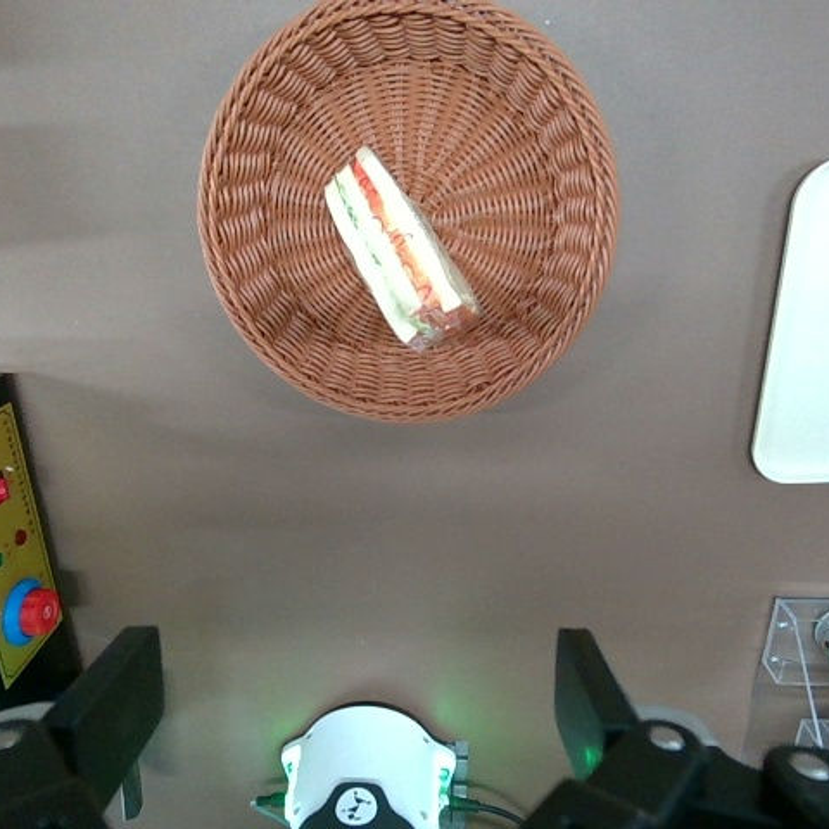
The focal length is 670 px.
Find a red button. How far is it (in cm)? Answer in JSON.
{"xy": [40, 612], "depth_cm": 61.3}
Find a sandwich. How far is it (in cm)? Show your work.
Position in the image: (401, 259)
Edge pixels: (359, 271), (428, 225)
Apparent size = sqrt((428 - 359)^2 + (271 - 225)^2) = 83 px
Real size ≈ 5.4 cm
Depth = focal length * real size / apparent size = 670 * 5.4 / 83 = 43.6 cm
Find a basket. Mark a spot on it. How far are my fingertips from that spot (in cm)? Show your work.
Where the fingertips would meet: pixel (364, 638), depth ≈ 16.3 cm
Basket: pixel (273, 330), depth ≈ 51.4 cm
Ahead = object depth - fingertip depth = 51.4 - 16.3 = 35.1 cm
Right of the fingertips ≈ -9.6 cm
Down from the fingertips ≈ -12.4 cm
Distance = sqrt(ahead^2 + right^2 + down^2) = sqrt(35.1^2 + (-9.6)^2 + (-12.4)^2) = 38.4 cm
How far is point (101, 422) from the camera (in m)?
0.60
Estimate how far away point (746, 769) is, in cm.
10.4
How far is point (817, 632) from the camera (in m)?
0.65
